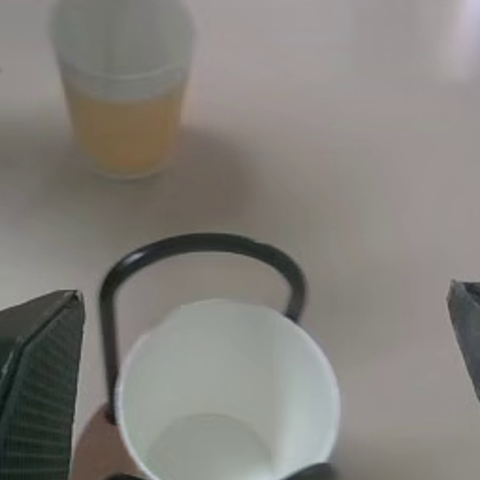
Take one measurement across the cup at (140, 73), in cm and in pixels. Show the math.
Physical span ~ 6.4 cm
Edge pixels: (64, 93), (191, 61)
Span in the image = sqrt((191 - 64)**2 + (93 - 61)**2) = 131 px
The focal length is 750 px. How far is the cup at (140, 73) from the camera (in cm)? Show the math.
Depth = focal length * physical span / span in the image = 750 * 6.4 / 131 = 36.6 cm
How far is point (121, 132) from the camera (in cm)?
37.2
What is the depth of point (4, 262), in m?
0.374
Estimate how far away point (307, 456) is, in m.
0.247
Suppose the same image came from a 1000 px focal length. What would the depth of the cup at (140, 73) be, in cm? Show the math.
Depth = focal length * physical span / span in the image = 1000 * 6.4 / 131 = 48.9 cm
